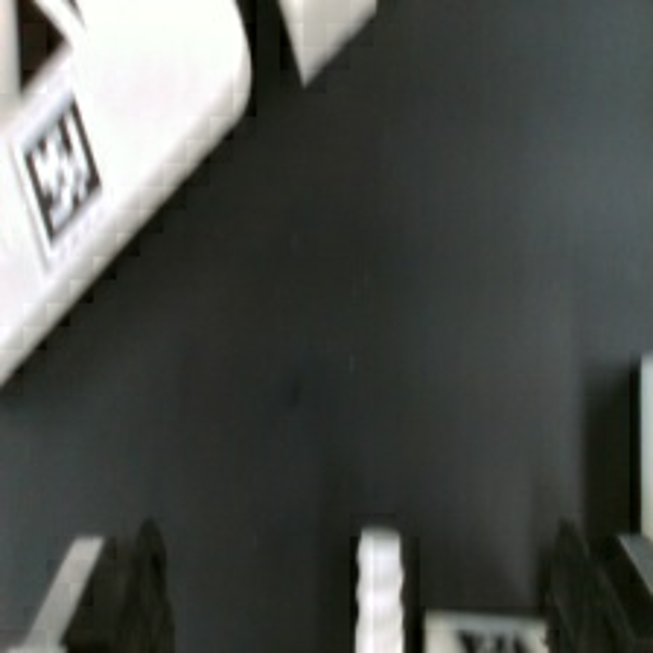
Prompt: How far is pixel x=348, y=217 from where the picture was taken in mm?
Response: Roughly 163 mm

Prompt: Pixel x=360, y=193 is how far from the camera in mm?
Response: Roughly 163 mm

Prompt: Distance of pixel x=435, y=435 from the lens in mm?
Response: Roughly 158 mm

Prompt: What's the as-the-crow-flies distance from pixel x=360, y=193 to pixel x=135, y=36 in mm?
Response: Roughly 78 mm

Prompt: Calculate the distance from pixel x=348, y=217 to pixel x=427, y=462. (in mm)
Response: Roughly 55 mm

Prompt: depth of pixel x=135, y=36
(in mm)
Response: Roughly 145 mm

